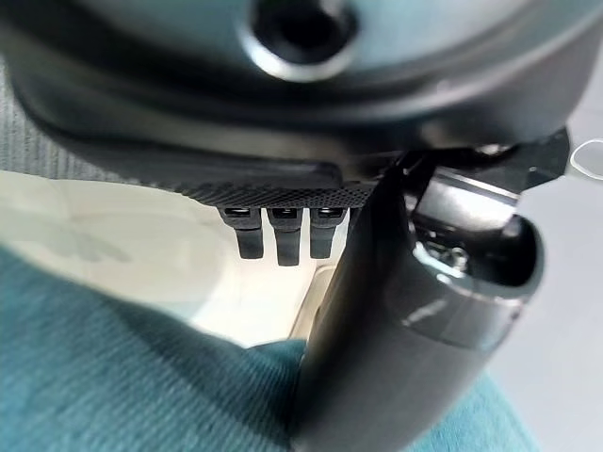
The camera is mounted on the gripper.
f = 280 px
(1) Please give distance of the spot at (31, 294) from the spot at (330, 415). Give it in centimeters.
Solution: 8.3 cm
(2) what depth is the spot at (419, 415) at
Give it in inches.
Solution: 2.6 in
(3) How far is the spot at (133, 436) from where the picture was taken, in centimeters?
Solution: 6.4 cm
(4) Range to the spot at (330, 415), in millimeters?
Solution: 74 mm
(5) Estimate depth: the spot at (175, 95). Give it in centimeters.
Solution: 4.8 cm
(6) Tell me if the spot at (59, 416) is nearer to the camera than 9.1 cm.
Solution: yes
